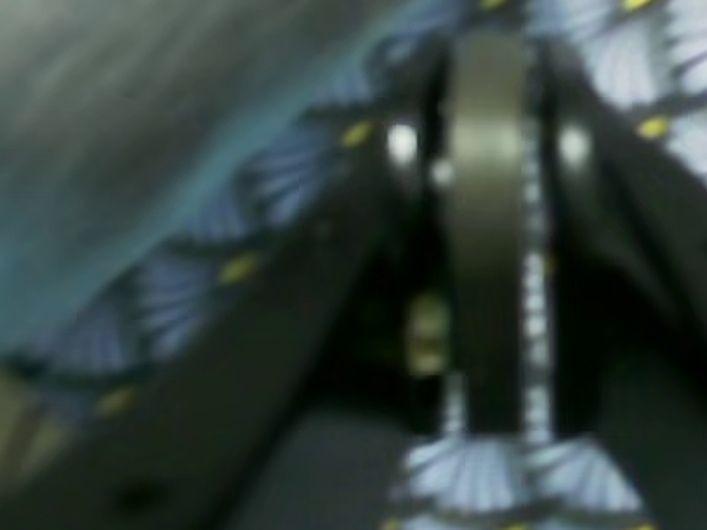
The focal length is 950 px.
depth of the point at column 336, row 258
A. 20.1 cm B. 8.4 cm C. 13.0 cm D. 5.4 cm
B
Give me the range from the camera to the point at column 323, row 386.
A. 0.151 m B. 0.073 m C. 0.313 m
B
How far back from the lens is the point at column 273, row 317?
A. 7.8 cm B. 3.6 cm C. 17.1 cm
A
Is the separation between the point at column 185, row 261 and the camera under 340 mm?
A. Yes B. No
A
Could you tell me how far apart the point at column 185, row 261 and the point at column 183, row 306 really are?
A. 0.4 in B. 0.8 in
A
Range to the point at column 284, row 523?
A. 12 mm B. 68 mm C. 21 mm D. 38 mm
B
